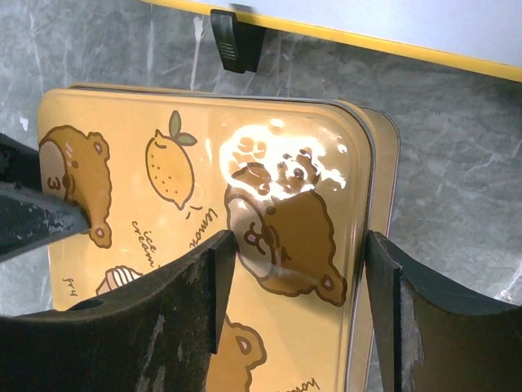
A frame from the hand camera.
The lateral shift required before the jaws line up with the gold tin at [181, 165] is 5 centimeters to the left.
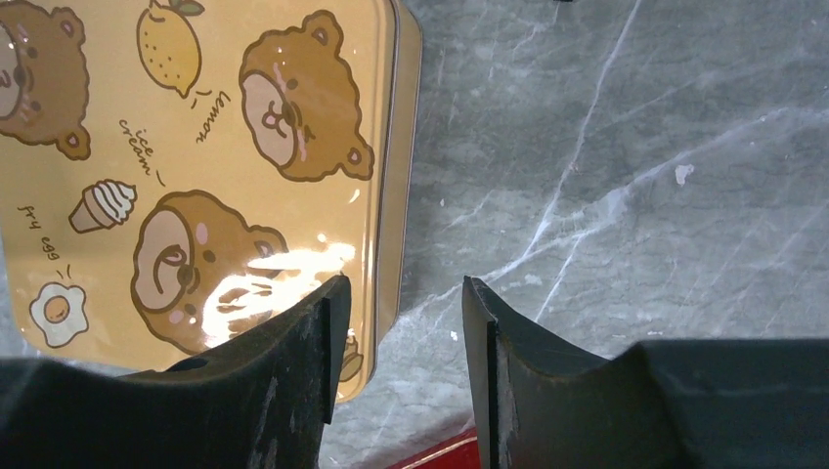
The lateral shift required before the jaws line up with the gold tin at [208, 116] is 8 centimeters to the left.
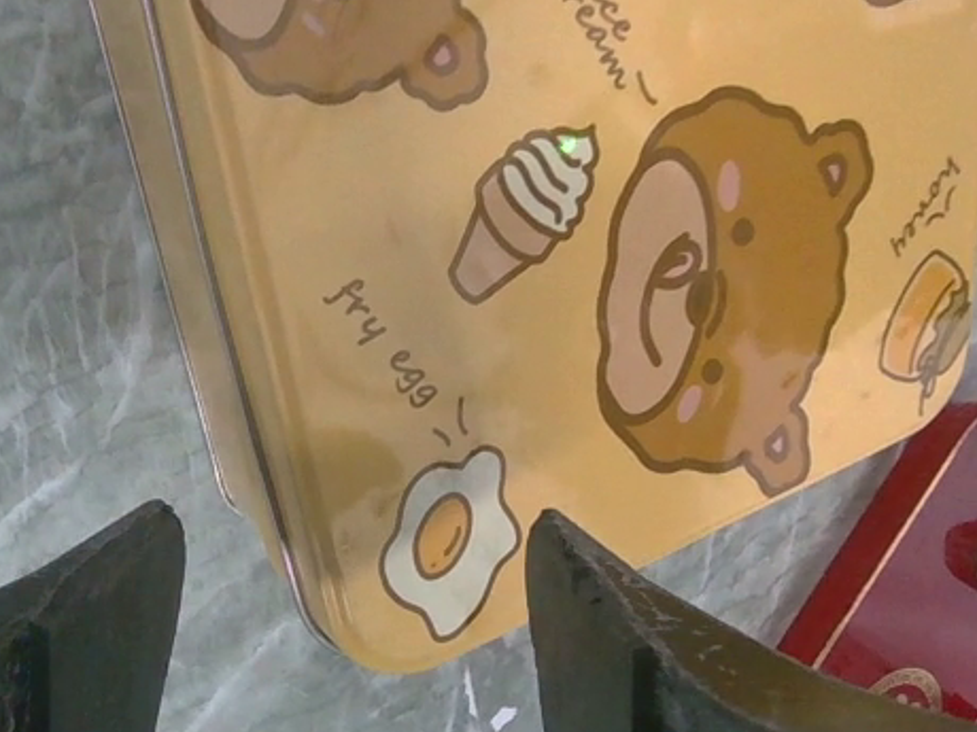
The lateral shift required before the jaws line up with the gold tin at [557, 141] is 4 centimeters to the right.
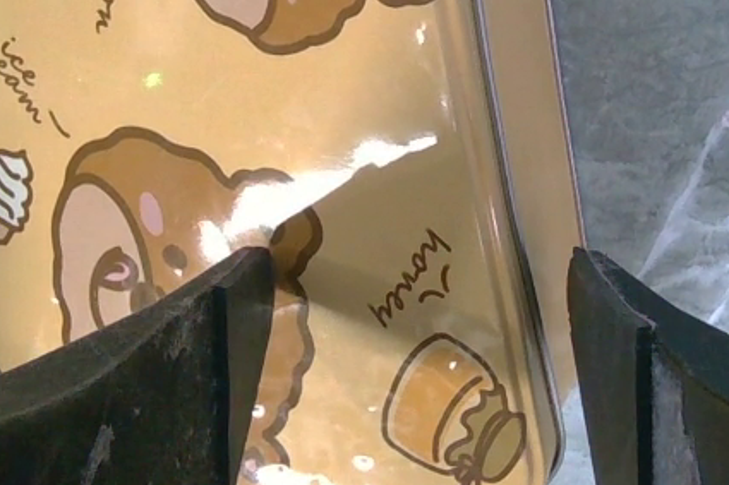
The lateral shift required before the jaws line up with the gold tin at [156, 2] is 5 centimeters to the left.
